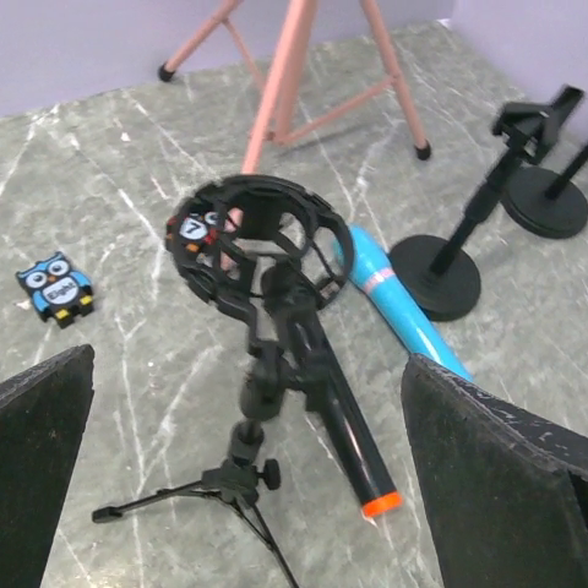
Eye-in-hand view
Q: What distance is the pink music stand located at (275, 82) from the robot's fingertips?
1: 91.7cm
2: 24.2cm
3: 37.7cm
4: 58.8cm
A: 3
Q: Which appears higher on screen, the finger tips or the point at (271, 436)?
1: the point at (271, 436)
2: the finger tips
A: 2
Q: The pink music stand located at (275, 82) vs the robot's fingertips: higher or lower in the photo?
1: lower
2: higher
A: 2
